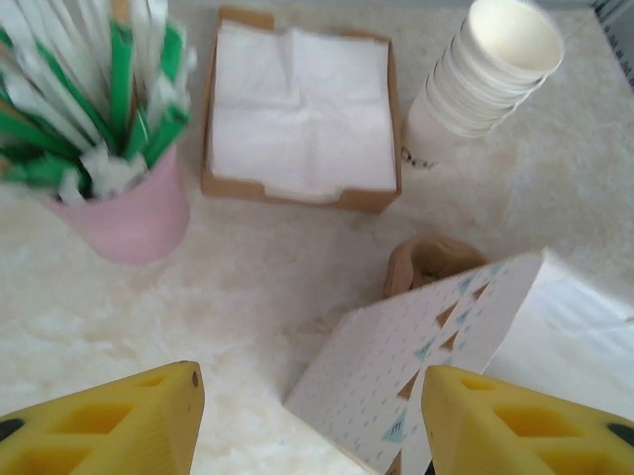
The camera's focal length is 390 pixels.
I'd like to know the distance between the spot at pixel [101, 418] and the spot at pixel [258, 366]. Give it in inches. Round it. 13 inches
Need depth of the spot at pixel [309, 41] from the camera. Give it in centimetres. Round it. 45 centimetres
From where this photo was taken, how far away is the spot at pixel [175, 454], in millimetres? 78 millimetres
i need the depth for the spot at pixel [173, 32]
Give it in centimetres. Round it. 21 centimetres
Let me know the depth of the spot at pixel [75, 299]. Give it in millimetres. 362 millimetres
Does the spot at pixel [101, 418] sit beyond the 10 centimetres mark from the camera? nope
